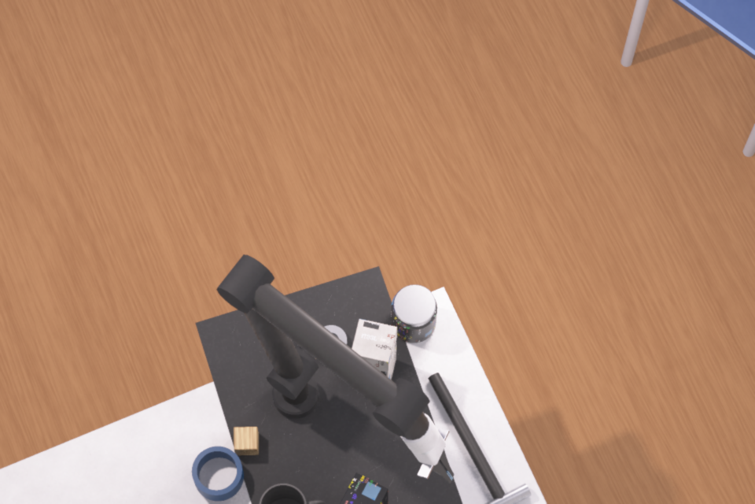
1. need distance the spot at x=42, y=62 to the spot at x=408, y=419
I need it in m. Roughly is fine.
1.9
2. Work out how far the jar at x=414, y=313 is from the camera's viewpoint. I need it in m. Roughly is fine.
3.6
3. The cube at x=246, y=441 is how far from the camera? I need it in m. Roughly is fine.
3.6
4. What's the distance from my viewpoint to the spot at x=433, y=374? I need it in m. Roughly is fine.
3.6
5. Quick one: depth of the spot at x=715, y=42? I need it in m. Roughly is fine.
4.7
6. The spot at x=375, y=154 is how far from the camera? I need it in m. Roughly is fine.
4.6
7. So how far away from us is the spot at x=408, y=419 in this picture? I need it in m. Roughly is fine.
3.2
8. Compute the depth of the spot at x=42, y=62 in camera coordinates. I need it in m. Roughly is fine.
4.7
